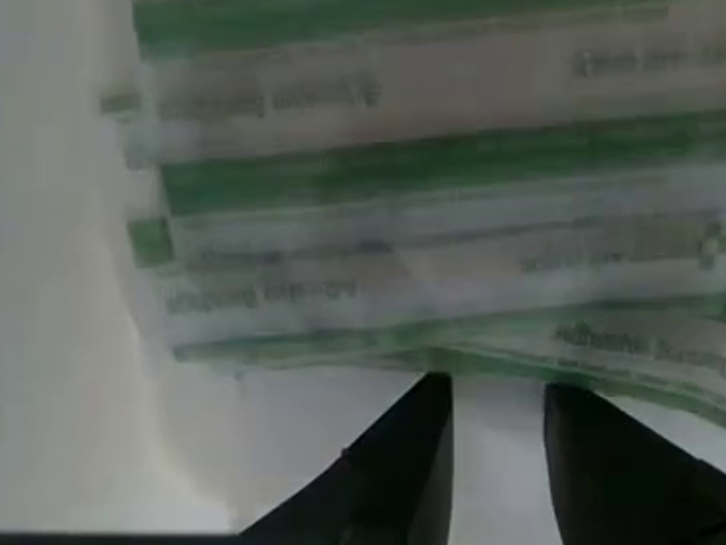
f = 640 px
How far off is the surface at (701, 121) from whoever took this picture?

The depth is 85 mm.

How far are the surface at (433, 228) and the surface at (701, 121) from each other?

It's about 42 mm.

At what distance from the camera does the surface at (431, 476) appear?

About 69 mm from the camera.

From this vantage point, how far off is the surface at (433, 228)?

The surface at (433, 228) sits about 98 mm away.

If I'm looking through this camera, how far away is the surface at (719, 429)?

Looks like 107 mm.

